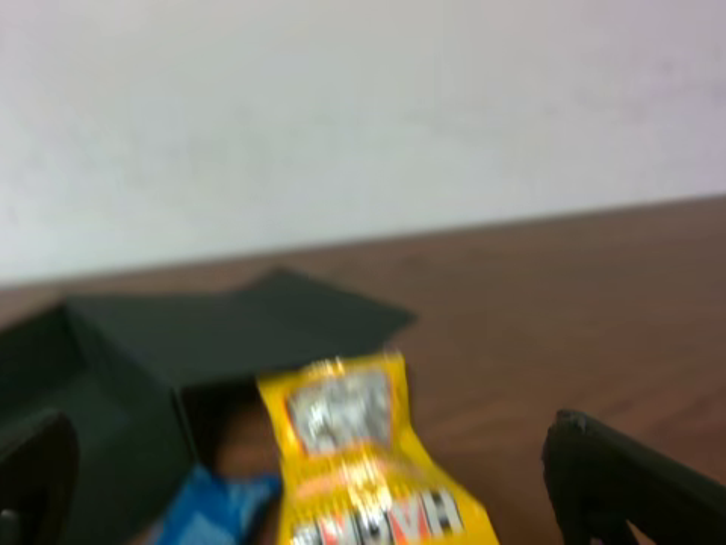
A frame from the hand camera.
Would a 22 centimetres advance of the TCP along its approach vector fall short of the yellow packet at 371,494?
no

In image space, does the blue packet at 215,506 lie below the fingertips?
yes

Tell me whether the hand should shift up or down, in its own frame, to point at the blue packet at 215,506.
down

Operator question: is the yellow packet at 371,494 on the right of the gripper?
yes

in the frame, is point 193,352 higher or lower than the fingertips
higher

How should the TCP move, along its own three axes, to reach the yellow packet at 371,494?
right: 3.5 centimetres, down: 14.3 centimetres, forward: 11.4 centimetres

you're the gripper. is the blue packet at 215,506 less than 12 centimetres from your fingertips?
no

